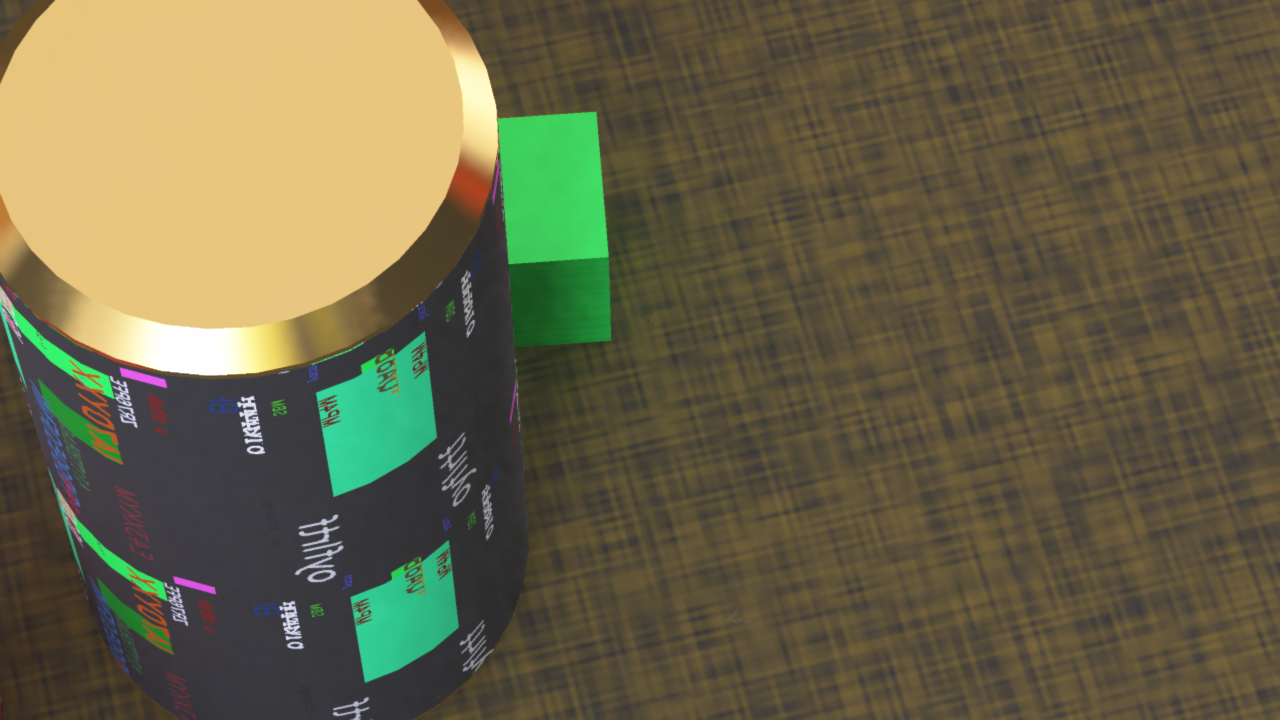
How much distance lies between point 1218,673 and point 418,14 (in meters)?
0.169

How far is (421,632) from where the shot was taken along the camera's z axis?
55.5 cm

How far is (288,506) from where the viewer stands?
0.508 metres

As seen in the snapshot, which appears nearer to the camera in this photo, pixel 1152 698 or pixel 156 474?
pixel 156 474

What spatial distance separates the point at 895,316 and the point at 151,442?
15.7 cm

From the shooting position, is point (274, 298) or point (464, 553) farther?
point (464, 553)

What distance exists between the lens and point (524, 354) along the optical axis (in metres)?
0.612

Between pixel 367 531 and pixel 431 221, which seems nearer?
pixel 431 221

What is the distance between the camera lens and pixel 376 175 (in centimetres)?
48.5

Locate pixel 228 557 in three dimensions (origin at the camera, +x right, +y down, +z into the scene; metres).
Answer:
(-0.054, 0.026, 0.520)

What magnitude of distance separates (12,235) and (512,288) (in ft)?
0.420

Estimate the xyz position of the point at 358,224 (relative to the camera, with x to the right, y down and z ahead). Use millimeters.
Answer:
(-34, -16, 481)

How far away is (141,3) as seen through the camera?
49.7 centimetres

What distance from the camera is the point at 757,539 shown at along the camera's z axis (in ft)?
1.956

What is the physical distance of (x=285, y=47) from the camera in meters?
0.494

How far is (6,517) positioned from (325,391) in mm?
129

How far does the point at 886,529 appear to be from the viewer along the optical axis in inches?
23.50
